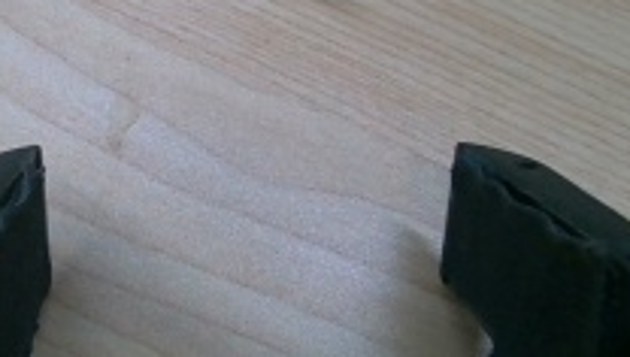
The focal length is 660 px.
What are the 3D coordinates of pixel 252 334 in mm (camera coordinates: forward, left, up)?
(104, 10, -24)

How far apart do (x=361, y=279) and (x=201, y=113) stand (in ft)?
0.135

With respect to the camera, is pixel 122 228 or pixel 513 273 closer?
pixel 513 273

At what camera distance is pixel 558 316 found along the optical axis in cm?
7.6

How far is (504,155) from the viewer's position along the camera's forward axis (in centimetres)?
9.3

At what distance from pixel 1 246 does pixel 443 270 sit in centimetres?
7.1

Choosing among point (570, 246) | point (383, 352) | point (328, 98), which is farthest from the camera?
point (328, 98)

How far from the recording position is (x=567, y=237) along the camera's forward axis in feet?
0.246

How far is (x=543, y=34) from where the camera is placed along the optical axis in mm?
143

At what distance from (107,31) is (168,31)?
12 mm

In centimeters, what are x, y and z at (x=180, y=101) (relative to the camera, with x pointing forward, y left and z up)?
(12.1, 2.5, 1.4)

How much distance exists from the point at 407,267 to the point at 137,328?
0.147 feet

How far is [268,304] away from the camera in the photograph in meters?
0.106

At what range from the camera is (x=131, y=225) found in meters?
0.108

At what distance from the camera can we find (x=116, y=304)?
0.102m

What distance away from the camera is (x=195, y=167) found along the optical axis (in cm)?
11.5

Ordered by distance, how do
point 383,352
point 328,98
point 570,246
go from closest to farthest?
point 570,246
point 383,352
point 328,98

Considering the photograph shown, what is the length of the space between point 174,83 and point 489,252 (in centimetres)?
6.5

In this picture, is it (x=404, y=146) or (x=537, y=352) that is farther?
(x=404, y=146)

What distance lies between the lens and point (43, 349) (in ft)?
0.316

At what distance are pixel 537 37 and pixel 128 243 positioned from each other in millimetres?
92

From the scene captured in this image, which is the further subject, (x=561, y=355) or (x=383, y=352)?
(x=383, y=352)

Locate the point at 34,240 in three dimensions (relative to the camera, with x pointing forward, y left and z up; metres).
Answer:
(0.078, 0.035, -0.008)
